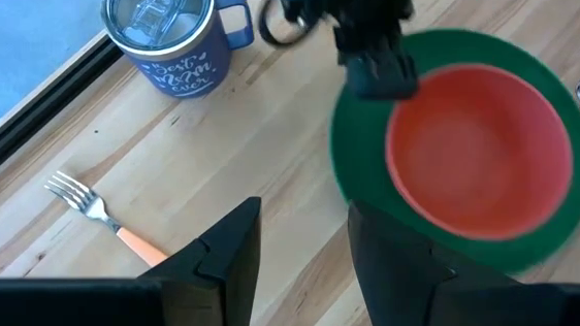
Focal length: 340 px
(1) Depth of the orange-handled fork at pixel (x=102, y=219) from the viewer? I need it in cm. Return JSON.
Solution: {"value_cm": 35.3}
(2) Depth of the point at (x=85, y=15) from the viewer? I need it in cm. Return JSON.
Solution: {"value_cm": 133.8}
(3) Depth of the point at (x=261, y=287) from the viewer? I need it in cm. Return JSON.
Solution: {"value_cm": 34.3}
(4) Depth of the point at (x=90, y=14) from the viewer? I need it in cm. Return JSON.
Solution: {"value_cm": 134.0}
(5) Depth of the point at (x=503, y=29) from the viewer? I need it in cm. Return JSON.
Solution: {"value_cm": 39.9}
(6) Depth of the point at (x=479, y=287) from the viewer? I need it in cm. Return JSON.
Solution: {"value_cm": 5.6}
